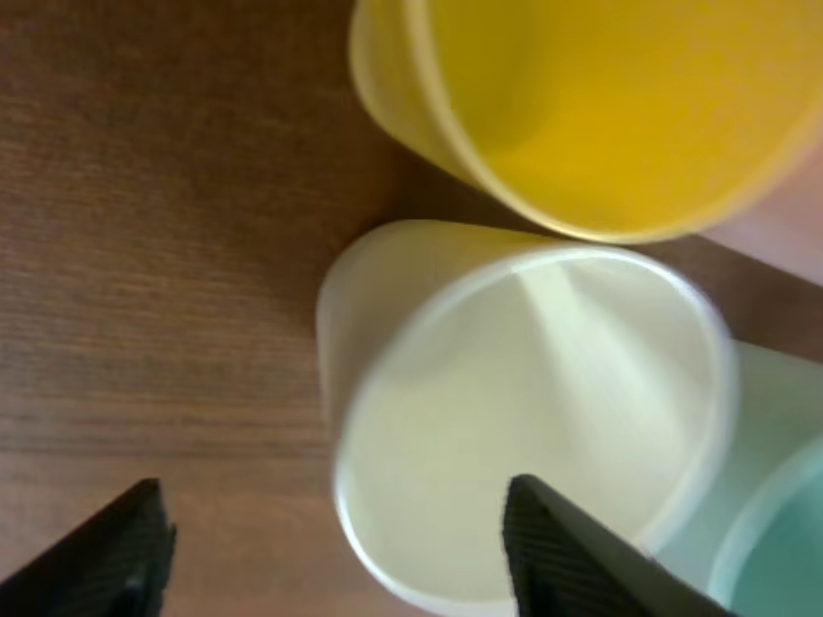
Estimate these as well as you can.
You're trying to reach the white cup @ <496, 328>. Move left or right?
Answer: right
